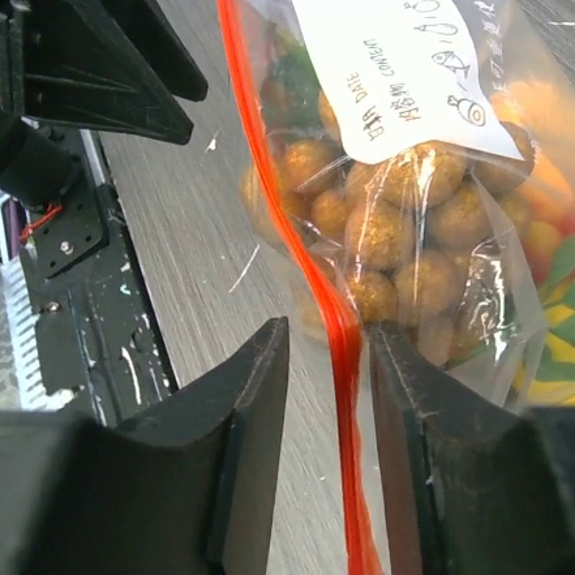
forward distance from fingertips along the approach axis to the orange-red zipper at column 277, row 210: 35 mm
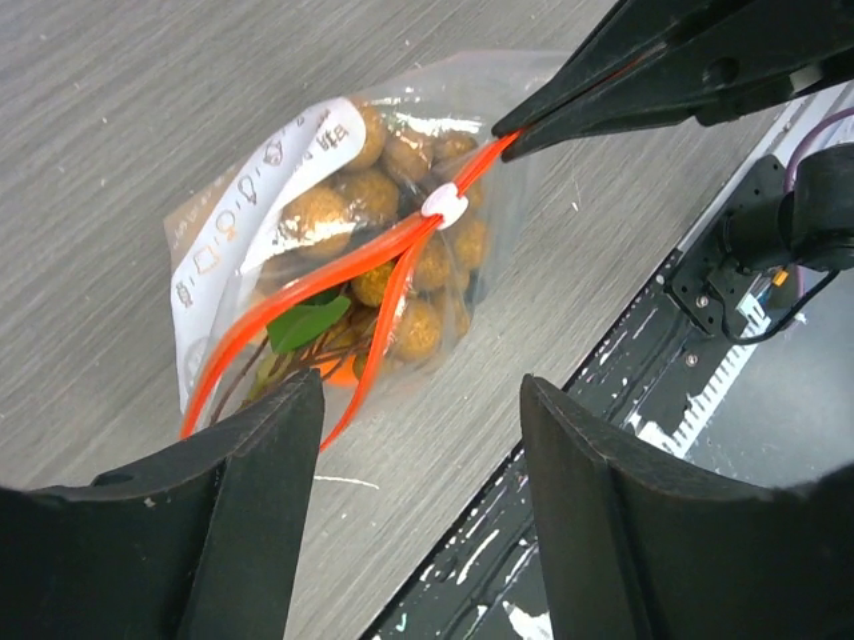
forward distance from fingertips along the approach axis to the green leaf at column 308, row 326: 44 mm
